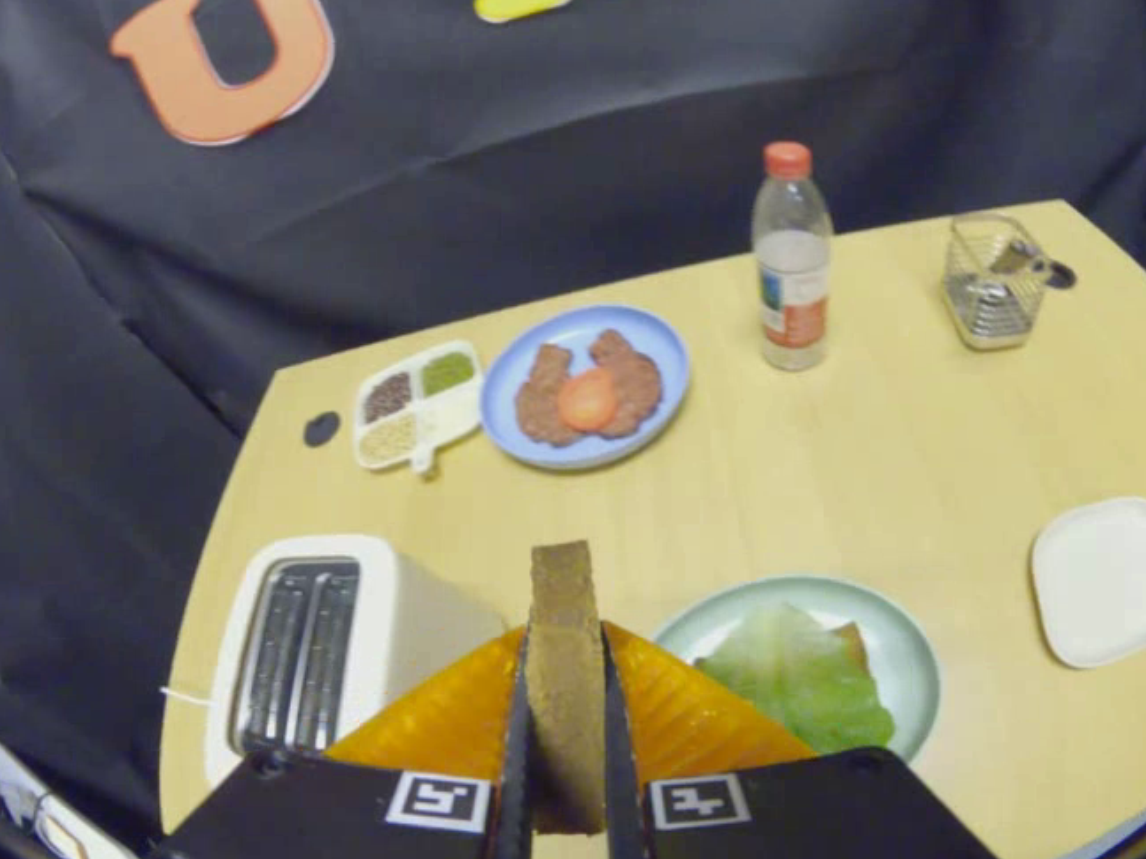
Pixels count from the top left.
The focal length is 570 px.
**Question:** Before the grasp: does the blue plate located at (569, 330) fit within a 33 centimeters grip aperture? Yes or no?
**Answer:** Yes

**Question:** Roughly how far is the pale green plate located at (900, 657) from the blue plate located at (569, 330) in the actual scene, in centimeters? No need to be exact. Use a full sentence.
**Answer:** Going straight from the pale green plate located at (900, 657) to the blue plate located at (569, 330) covers 48 centimeters.

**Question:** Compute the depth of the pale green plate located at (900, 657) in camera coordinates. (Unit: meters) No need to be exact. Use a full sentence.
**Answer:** The estimated depth of the pale green plate located at (900, 657) from the camera is 0.28 meters.

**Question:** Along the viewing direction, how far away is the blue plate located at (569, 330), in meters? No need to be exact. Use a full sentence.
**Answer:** The blue plate located at (569, 330) is at a depth of 0.61 meters.

